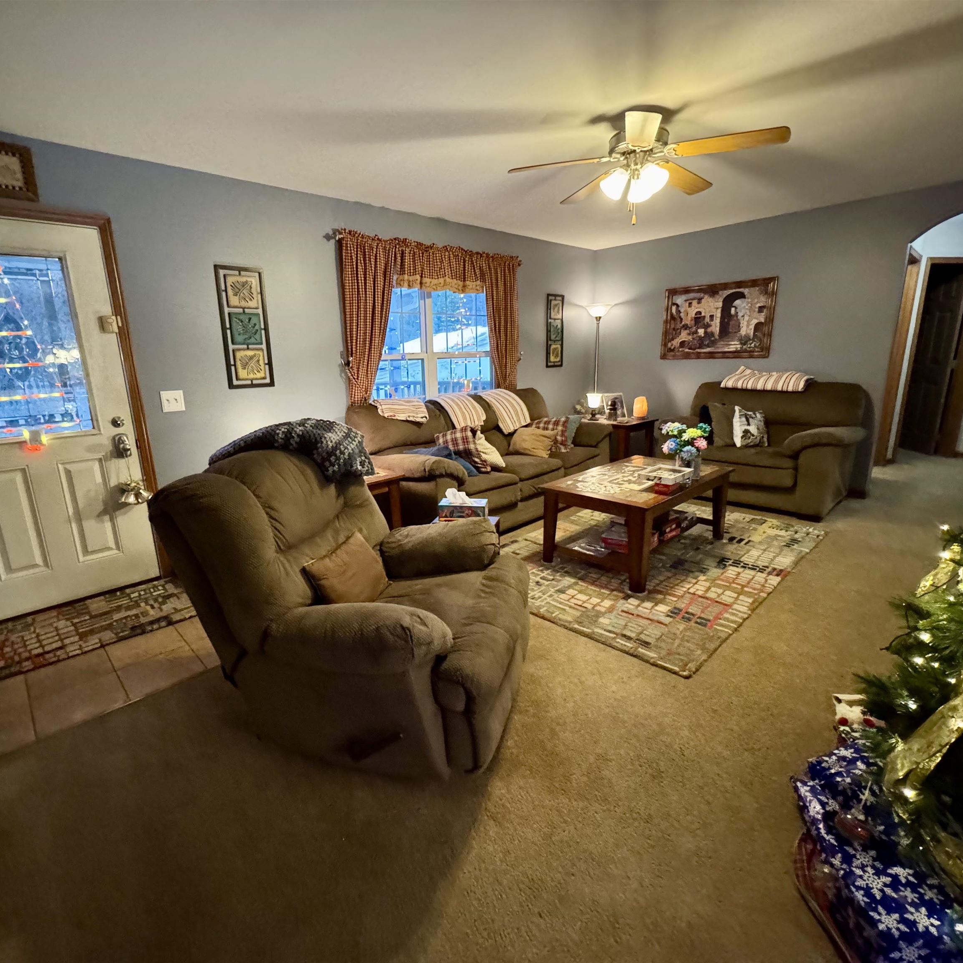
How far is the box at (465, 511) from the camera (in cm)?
256.9
